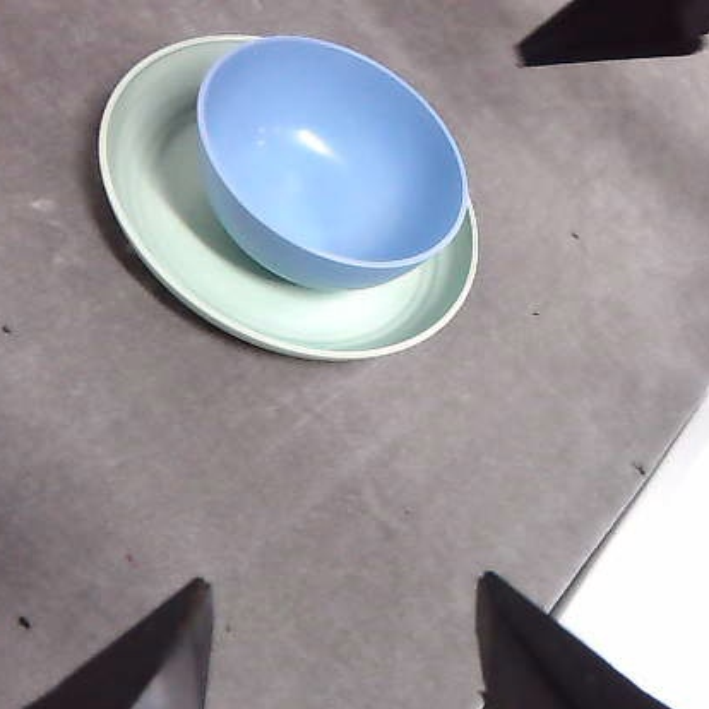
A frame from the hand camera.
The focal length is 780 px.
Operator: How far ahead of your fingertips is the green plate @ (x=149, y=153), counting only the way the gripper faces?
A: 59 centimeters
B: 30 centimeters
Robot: B
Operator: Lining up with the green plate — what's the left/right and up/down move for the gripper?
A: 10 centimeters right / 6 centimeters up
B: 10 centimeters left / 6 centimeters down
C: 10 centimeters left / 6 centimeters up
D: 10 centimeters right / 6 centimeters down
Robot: C
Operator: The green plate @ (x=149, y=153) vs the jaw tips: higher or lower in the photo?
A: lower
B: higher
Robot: B
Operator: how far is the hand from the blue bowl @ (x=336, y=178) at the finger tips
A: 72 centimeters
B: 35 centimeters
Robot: B
